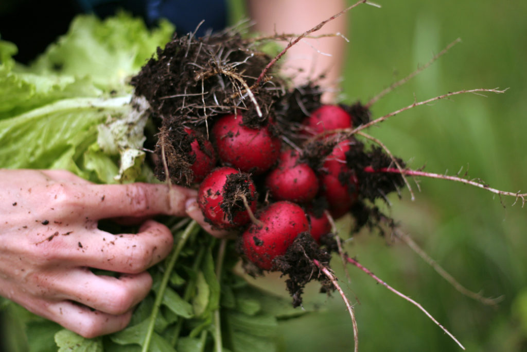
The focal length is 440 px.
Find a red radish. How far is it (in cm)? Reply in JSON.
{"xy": [339, 180], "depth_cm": 22.8}
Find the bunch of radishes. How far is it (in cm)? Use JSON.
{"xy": [271, 181], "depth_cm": 22.0}
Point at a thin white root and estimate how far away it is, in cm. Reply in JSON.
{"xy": [444, 272], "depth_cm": 24.1}
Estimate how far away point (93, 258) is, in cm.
20.2
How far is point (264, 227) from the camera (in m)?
0.199
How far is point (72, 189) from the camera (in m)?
0.203
